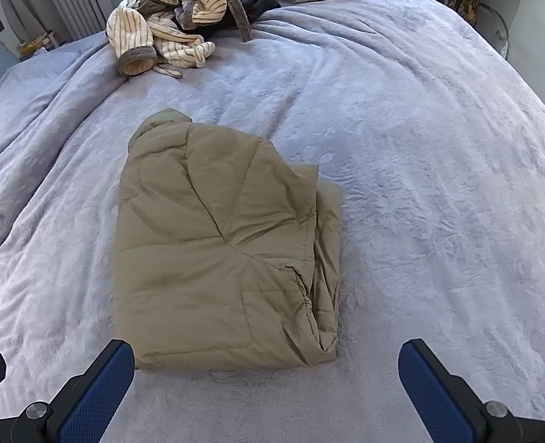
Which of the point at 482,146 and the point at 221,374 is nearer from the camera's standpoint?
the point at 221,374

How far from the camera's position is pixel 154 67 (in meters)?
0.753

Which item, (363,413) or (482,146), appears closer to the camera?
(363,413)

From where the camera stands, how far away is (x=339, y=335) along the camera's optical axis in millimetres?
357

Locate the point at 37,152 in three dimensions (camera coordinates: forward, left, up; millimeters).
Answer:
(570, 540, 175)

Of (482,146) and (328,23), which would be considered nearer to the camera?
(482,146)

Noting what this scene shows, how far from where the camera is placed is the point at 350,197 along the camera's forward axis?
45.9 centimetres

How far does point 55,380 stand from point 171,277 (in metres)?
0.296

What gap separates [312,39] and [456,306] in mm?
705

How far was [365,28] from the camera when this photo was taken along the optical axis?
740 millimetres

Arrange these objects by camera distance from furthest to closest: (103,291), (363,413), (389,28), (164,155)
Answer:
1. (389,28)
2. (103,291)
3. (164,155)
4. (363,413)

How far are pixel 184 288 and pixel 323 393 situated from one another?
0.199 meters

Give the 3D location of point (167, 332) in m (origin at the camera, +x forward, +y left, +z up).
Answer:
(0.282, 0.103, -0.107)

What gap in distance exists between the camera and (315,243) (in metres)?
0.360

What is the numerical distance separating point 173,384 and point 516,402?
45.4cm

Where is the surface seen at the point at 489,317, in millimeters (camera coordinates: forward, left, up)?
(338, -295, -121)

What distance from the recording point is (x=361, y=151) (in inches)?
19.91

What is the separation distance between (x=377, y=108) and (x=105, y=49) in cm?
79.2

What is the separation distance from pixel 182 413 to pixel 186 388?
3.3 cm

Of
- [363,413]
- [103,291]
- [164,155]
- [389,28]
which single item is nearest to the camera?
[363,413]

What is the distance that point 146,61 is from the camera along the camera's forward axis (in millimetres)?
729

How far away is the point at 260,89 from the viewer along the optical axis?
24.63 inches

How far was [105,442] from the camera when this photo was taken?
299mm
